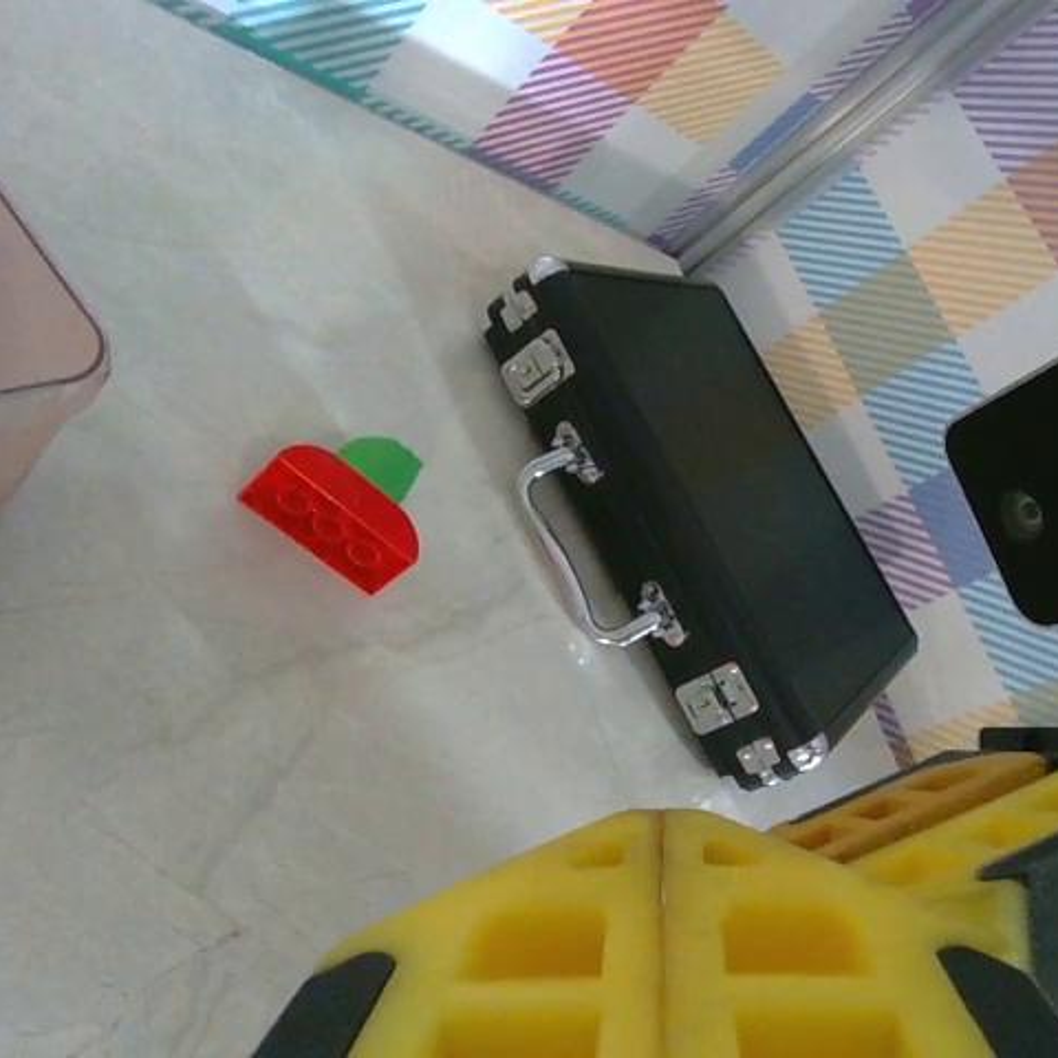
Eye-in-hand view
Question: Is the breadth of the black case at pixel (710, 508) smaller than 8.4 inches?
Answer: no

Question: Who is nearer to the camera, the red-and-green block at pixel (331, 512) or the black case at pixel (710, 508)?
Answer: the red-and-green block

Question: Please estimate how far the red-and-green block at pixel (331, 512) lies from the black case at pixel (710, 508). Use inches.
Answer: 7.8 inches

